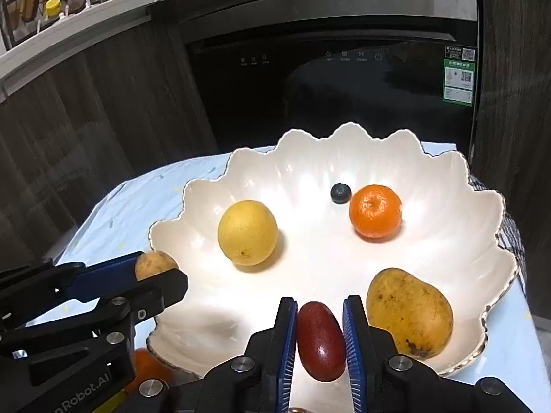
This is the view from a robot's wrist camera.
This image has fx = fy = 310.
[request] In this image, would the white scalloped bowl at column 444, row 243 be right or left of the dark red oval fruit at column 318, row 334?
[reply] right
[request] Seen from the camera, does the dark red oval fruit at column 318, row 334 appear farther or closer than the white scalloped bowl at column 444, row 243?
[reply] closer
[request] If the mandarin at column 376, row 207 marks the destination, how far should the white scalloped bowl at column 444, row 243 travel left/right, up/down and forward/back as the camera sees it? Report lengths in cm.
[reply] 5.8 centimetres left, 3.0 centimetres up, 1.1 centimetres forward
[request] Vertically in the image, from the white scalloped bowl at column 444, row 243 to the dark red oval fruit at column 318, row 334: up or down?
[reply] down
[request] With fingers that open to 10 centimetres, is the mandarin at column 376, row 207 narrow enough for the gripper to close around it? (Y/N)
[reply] Y
